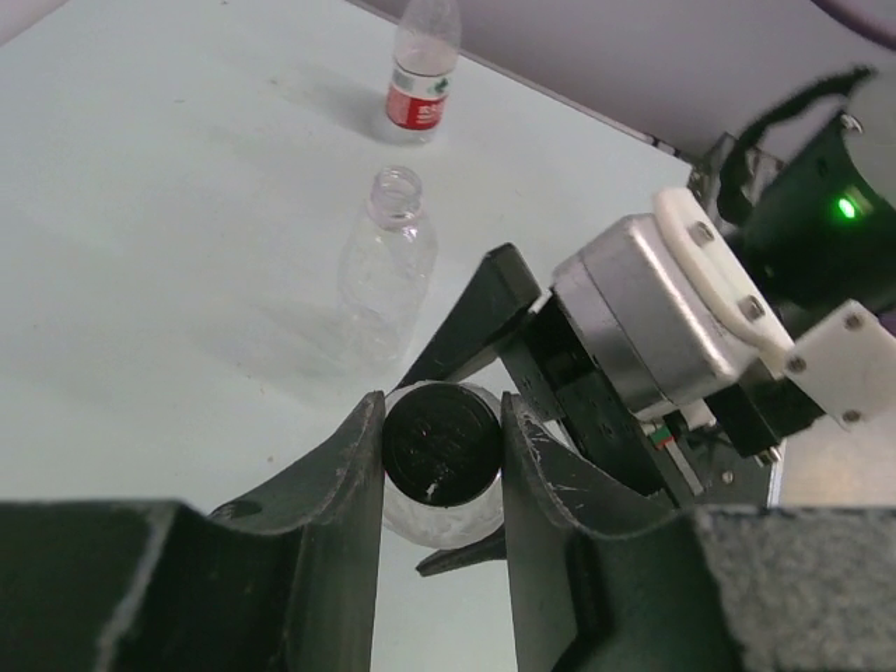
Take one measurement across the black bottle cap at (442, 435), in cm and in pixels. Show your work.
Actual span ≈ 3.0 cm
Opposite edges: (442, 384), (442, 506)
Span in the image = 506 - 384 = 122 px
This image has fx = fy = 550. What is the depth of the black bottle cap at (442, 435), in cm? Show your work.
Distance from the camera = focal length · actual span / span in the image = 550 · 3.0 / 122 = 13.5 cm
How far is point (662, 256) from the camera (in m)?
0.118
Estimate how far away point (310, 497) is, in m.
0.081
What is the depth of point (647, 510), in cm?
7.5
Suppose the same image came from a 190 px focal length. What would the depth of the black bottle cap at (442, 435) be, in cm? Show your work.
Distance from the camera = focal length · actual span / span in the image = 190 · 3.0 / 122 = 4.7 cm
